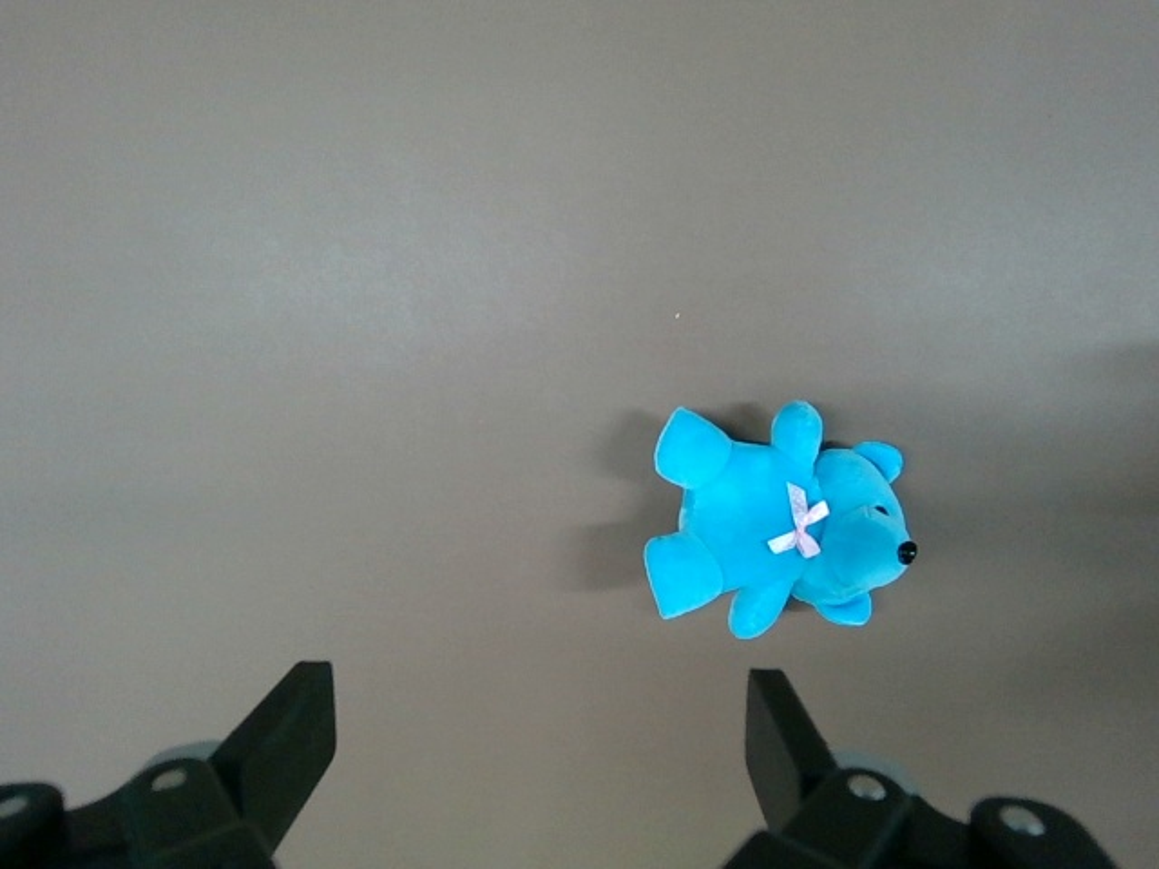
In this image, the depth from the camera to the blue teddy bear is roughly 49.0cm.
